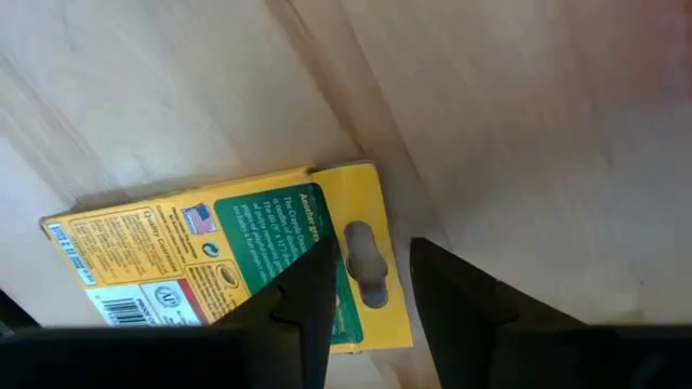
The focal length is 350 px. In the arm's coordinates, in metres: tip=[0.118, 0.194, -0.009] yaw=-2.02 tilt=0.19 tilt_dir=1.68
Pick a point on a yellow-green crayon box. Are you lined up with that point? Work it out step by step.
Yellow-green crayon box: at (216, 269)
Where the gripper would land: (379, 245)
Offset right in the picture ~ -0.055 m
Offset up in the picture ~ -0.012 m
Picture right, in the arm's axes = (cos(yaw), sin(yaw)) = (cos(-2.02), sin(-2.02)) = (-0.434, -0.901)
Picture up, in the arm's axes = (-sin(yaw), cos(yaw)) = (0.901, -0.434)
Move = offset right * picture right + offset up * picture up = -0.055 * (-0.434, -0.901) + (-0.012) * (0.901, -0.434) = (0.013, 0.055) m
Target = tip + move = (0.118, 0.194) + (0.013, 0.055) = (0.131, 0.249) m
Length of the move = sqrt(0.013**2 + 0.055**2) = 0.057 m
Lined up (within 0.02 m)? 0.057 >= 0.02, so no
